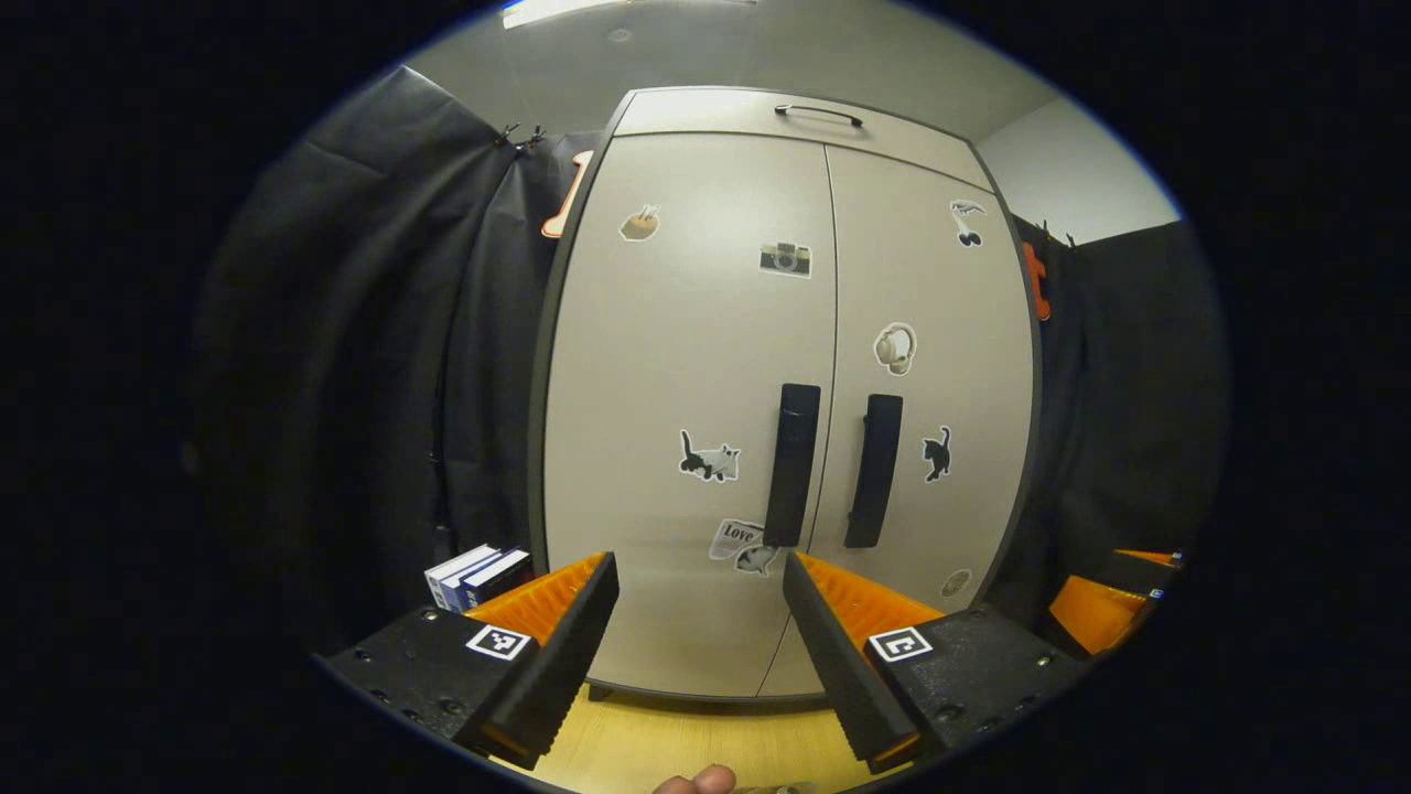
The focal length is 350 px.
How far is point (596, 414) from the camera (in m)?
0.284
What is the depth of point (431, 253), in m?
0.511
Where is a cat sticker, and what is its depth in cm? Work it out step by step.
Location: (712, 464)
Opposite edges: (683, 451), (738, 470)
Apparent size = √((738 − 683)² + (470 − 451)²) = 58 px
Real size ≈ 4.9 cm
Distance from the camera = focal length × real size / apparent size = 350 × 4.9 / 58 = 29.6 cm
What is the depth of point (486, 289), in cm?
64.3
